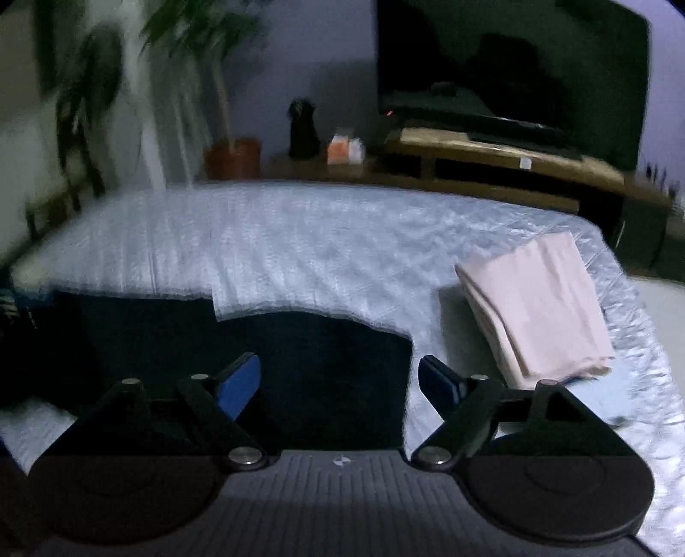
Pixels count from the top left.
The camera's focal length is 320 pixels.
Question: Please determine whether the spot at pixel 85,300 is closer to the camera than the big flat-screen TV at 514,64.
a: No b: Yes
Answer: b: Yes

Question: Farther one, the low wooden stand at 492,159 or the spot at pixel 277,22?
a: the low wooden stand at 492,159 b: the spot at pixel 277,22
Answer: b: the spot at pixel 277,22

Question: distance camera the spot at pixel 539,48
a: 933 mm b: 330 mm c: 660 mm d: 466 mm
Answer: c: 660 mm

Question: The spot at pixel 448,159 is how far from the camera?
a: 885 mm b: 483 mm c: 264 mm d: 144 mm
Answer: a: 885 mm

Question: Checking: how far is the spot at pixel 196,103 from my camera right now?
a: 1108 mm b: 1844 mm
Answer: a: 1108 mm

